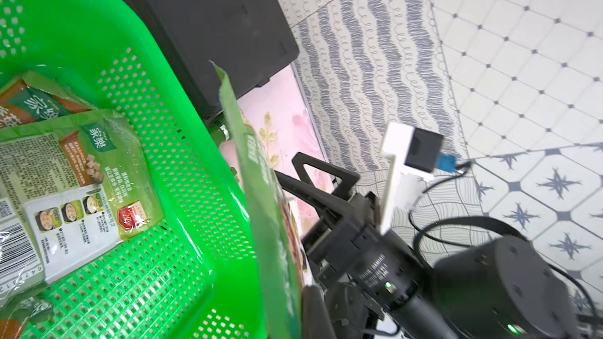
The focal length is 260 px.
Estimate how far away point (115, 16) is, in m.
0.22
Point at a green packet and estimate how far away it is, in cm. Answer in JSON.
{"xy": [41, 194], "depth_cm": 21.4}
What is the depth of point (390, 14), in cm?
47.9
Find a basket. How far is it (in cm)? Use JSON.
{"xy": [156, 326], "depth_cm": 29.4}
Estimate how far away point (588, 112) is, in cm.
37.9
